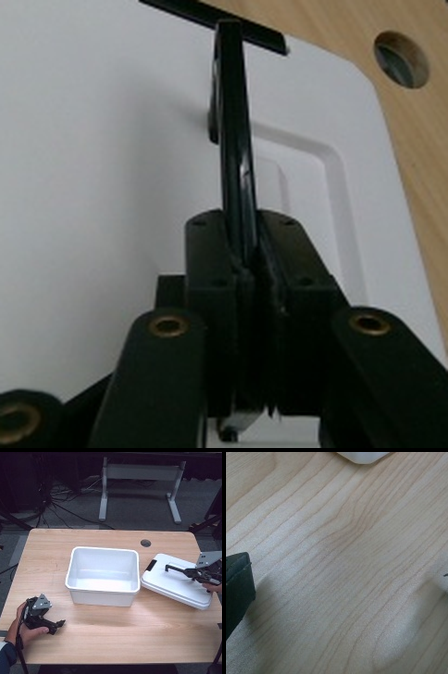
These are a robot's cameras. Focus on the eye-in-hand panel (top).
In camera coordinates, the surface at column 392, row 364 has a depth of 6 cm.
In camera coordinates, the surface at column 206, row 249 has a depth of 9 cm.
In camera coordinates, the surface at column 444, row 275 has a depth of 30 cm.
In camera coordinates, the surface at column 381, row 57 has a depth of 35 cm.
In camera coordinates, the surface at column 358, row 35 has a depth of 34 cm.
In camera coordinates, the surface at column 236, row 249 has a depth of 10 cm.
